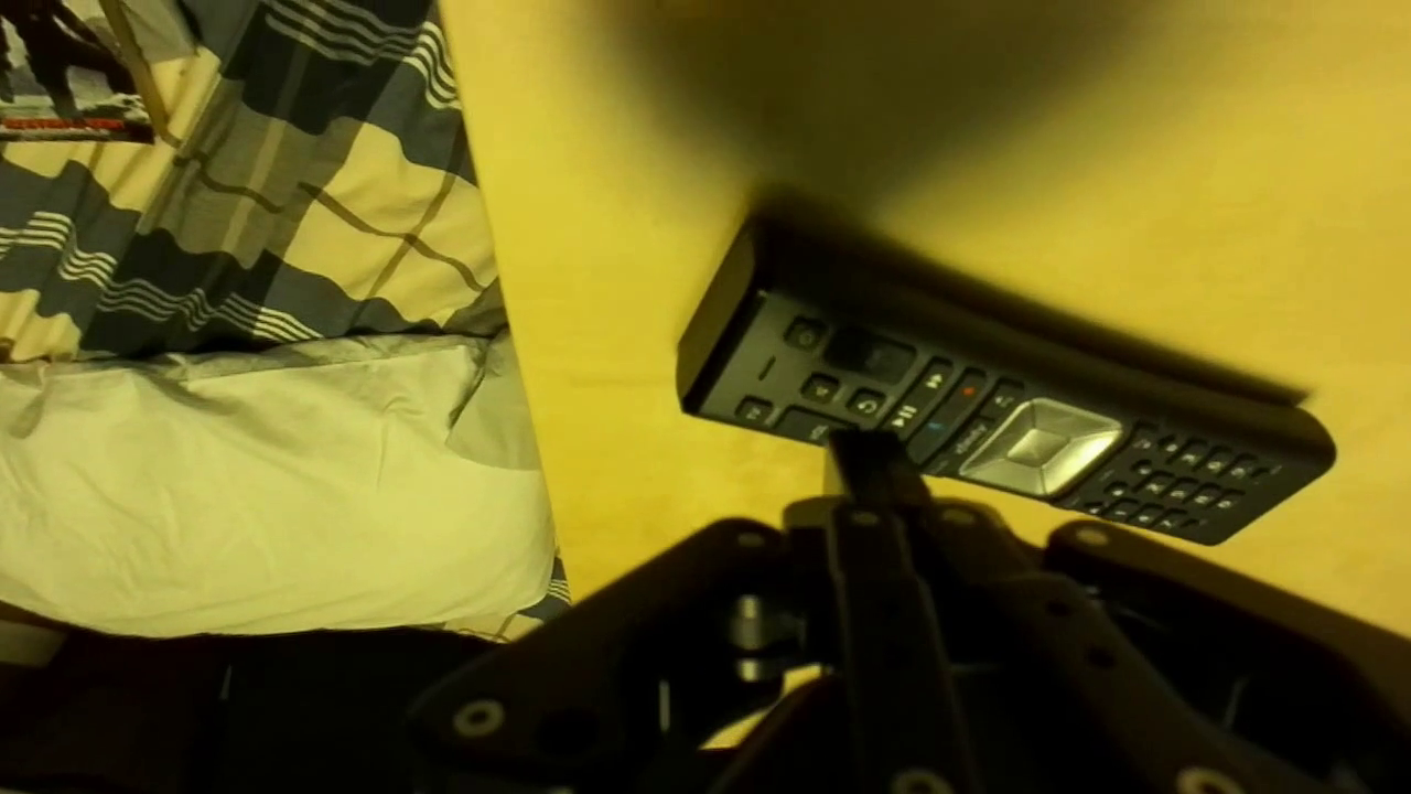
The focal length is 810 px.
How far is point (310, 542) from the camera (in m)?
0.821
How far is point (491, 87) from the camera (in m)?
0.164
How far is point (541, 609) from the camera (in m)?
1.088
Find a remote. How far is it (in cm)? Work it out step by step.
Pixel: (1041, 409)
Edge pixels: (985, 486), (1031, 305)
Apparent size = √((1031 − 985)² + (486 − 305)²) = 187 px
True size ≈ 5.1 cm
Depth = focal length × true size / apparent size = 810 × 5.1 / 187 = 22.1 cm
